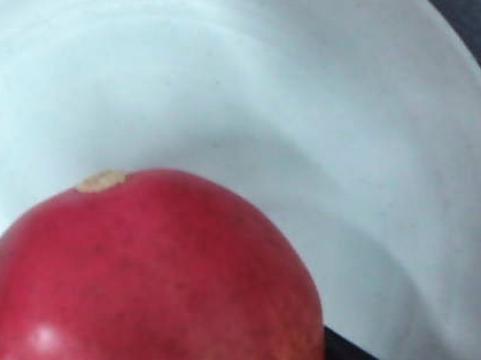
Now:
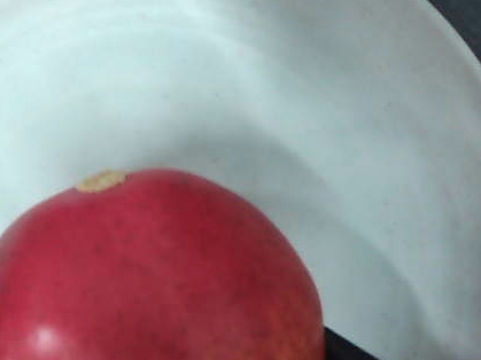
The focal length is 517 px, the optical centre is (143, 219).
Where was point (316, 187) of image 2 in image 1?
[313, 172]
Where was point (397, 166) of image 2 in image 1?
[392, 152]
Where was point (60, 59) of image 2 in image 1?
[67, 49]
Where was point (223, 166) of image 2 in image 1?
[224, 152]
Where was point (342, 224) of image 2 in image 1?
[339, 207]
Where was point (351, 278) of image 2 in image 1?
[348, 260]
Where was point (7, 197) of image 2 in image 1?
[16, 182]
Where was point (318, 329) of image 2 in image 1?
on the gripper
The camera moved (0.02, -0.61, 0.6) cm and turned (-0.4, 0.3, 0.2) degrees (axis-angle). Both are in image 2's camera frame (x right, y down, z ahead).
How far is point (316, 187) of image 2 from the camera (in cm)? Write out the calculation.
Same point in image 1: (313, 172)
Lens distortion: small
With the camera's turn undone = (313, 172) rotated by (0.4, -0.3, -0.2) degrees = (310, 168)
Shift in y = 168 − 187 = -19 px
Pixels from centre = 168 − 219 = -51 px
Depth = (focal length × move down − pixels from centre × move ahead) ÷ shift = (517 × (-0.61) − (-51) × 0.6) ÷ (-19) = (-315.37 − (-30.6)) ÷ (-19) = -284.77 ÷ (-19) = 15.0 cm
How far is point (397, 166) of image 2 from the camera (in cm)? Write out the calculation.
Same point in image 1: (392, 152)
Lens distortion: small
With the camera's turn undone = (392, 152) rotated by (0.4, -0.3, -0.2) degrees = (389, 148)
Shift in y = 148 − 166 = -18 px
Pixels from centre = 148 − 219 = -71 px
Depth = (focal length × move down − pixels from centre × move ahead) ÷ shift = (517 × (-0.61) − (-71) × 0.6) ÷ (-18) = (-315.37 − (-42.6)) ÷ (-18) = -272.77 ÷ (-18) = 15.2 cm
